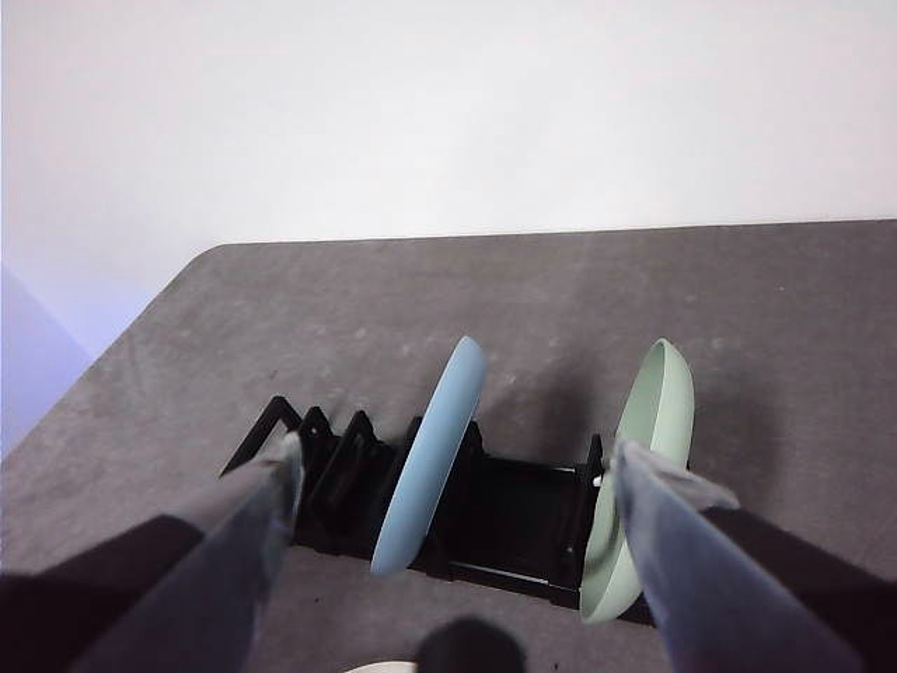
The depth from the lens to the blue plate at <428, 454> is 41 centimetres.
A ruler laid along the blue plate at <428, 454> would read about 18 centimetres.
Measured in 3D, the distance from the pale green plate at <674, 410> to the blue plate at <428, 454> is 16 centimetres.
